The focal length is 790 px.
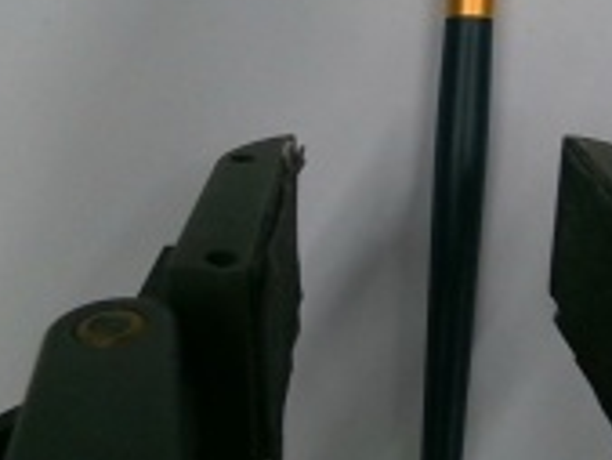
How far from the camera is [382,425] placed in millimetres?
129

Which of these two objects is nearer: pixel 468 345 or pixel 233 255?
pixel 233 255

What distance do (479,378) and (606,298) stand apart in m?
0.044

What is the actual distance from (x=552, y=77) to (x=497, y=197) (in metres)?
0.021

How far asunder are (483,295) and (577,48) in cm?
4.2

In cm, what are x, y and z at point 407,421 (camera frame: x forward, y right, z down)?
(12.8, 1.7, 3.1)

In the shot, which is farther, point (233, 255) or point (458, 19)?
point (458, 19)

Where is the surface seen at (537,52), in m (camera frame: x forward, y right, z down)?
(0.121, 0.037, -0.028)

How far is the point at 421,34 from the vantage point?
0.403ft

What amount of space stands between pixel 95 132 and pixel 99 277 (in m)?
0.023

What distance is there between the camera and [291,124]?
12.6cm

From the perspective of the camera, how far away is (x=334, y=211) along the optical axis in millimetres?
127

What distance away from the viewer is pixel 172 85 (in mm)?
128

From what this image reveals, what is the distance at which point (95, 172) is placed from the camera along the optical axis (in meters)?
0.130

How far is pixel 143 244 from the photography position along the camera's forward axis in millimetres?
130

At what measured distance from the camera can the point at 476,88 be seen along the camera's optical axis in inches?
4.57

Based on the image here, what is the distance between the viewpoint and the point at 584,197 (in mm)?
91

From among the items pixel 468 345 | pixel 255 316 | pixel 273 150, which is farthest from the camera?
pixel 468 345

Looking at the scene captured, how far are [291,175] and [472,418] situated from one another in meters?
0.051

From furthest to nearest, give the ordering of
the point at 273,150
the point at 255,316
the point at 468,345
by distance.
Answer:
the point at 468,345 → the point at 273,150 → the point at 255,316

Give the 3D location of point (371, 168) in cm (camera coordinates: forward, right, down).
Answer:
(12.5, 1.1, -1.0)

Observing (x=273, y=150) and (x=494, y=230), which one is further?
(x=494, y=230)

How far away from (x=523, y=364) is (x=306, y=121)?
53 millimetres
